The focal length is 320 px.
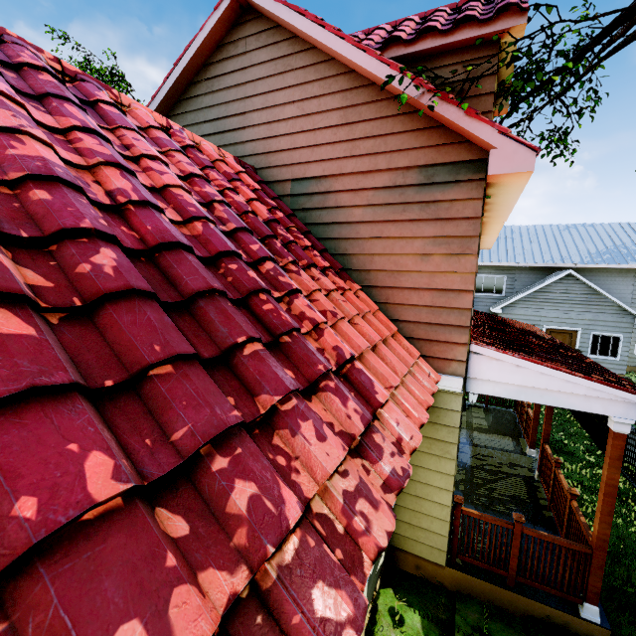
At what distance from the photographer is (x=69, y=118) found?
2363 mm

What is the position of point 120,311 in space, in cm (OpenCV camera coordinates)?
(-92, -3, 148)

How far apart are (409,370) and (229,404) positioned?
297 centimetres

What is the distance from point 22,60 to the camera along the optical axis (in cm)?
254

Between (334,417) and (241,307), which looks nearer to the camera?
(334,417)

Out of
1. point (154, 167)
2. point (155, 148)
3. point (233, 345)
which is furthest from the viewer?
point (155, 148)

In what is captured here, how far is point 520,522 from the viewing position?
4488 mm

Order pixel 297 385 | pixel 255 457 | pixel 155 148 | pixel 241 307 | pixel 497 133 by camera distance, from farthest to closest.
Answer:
pixel 497 133
pixel 155 148
pixel 241 307
pixel 297 385
pixel 255 457

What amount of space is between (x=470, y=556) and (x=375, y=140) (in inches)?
257

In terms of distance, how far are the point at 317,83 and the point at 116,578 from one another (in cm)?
621

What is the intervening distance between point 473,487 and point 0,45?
942 centimetres

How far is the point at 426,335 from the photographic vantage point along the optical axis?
4.74 metres

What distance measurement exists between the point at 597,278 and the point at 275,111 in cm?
2254

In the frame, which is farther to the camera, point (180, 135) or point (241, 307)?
point (180, 135)

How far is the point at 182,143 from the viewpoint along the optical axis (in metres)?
3.99

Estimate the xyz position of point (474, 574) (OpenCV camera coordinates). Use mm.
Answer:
(2359, 3872, 4793)

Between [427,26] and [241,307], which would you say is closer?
[241,307]

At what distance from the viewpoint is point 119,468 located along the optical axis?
3.36 feet

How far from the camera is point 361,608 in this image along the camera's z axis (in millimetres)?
1255

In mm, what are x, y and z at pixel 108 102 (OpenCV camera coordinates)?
(-2048, -2106, 3113)

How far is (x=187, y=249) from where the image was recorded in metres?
2.28

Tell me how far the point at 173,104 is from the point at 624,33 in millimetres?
7531

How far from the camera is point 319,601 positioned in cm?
117
